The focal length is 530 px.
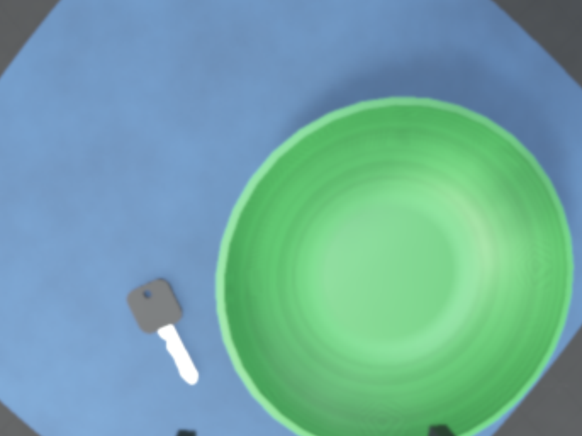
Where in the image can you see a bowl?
(394, 277)

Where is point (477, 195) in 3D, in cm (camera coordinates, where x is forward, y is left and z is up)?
(23.2, -8.6, 1.0)

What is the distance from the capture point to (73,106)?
0.770ft

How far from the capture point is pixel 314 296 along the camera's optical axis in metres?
0.241

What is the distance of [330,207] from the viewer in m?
0.238

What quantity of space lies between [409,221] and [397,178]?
21mm

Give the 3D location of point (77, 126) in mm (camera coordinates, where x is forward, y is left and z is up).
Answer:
(235, 102, 43)

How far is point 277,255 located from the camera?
0.759ft

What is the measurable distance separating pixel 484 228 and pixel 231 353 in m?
0.129

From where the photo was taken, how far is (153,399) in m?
0.247

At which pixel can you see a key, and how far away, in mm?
(162, 319), 241 mm

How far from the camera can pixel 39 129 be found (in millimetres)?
235

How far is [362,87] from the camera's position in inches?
9.40

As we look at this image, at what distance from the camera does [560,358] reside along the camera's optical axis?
253mm
